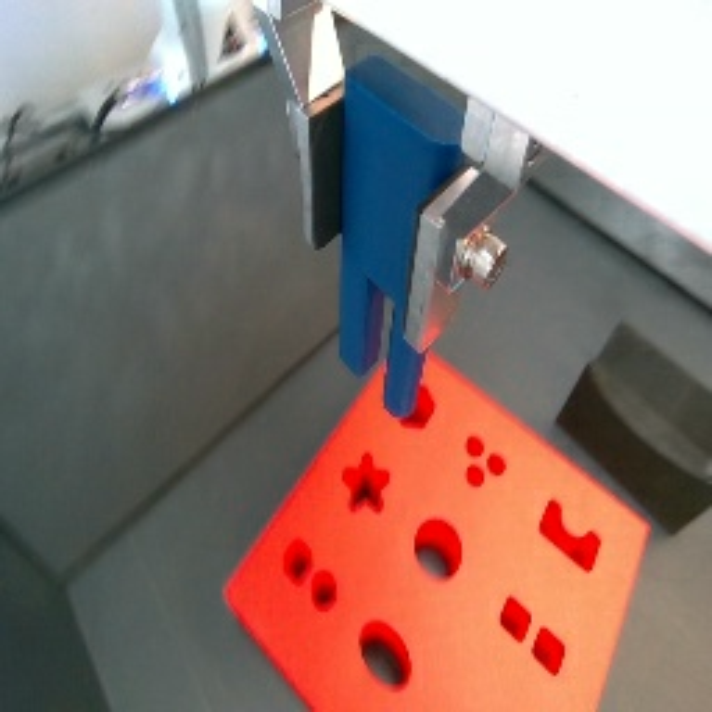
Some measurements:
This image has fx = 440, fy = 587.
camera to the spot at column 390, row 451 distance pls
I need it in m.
0.360

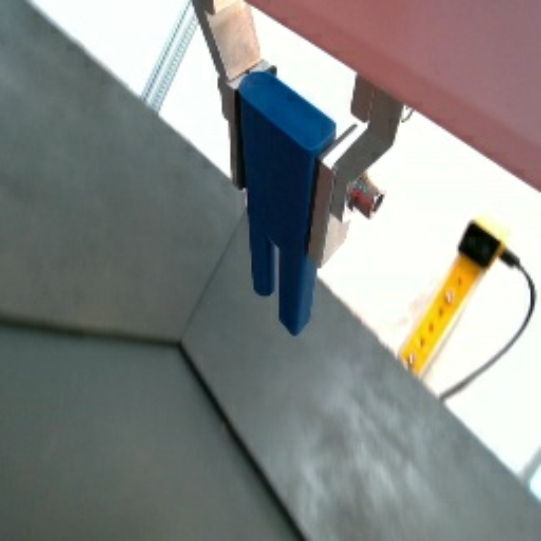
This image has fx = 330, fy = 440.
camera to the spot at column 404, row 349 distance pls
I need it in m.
0.459

